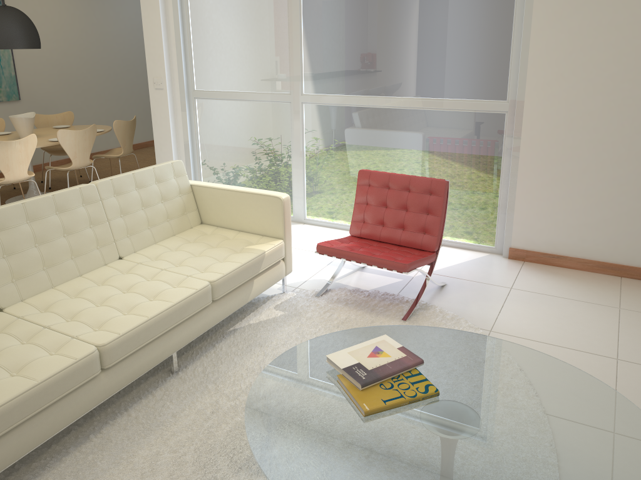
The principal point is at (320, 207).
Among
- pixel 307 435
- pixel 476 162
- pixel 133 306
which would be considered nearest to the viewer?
pixel 307 435

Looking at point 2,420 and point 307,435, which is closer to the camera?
point 307,435

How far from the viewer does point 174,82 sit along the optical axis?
578 cm

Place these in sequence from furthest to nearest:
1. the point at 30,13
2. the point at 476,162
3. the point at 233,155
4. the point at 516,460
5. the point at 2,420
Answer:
1. the point at 30,13
2. the point at 233,155
3. the point at 476,162
4. the point at 2,420
5. the point at 516,460

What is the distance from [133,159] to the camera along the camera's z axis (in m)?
8.74

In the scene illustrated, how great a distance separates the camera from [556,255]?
4.38 meters

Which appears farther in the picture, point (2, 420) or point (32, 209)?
point (32, 209)

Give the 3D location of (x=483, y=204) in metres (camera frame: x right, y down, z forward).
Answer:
(1.36, -0.03, 4.63)

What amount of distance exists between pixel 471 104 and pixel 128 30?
6704 millimetres

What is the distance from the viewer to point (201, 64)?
5.64 m

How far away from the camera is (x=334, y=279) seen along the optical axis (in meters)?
4.05

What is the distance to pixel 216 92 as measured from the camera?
18.5 feet

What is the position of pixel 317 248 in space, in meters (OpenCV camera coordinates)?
(-0.02, 0.28, 3.81)

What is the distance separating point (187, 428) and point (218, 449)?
218 mm

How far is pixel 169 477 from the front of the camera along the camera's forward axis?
2293 mm

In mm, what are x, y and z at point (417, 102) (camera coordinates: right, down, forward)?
(818, -880, 4659)

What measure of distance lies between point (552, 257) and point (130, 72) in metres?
7.46

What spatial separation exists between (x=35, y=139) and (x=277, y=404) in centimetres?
458

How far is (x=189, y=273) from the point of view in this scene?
3.25 m

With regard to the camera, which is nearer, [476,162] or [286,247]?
[286,247]

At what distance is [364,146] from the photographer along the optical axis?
5013 mm

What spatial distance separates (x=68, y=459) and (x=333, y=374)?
1.22 m

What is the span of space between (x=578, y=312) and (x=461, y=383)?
5.98 ft
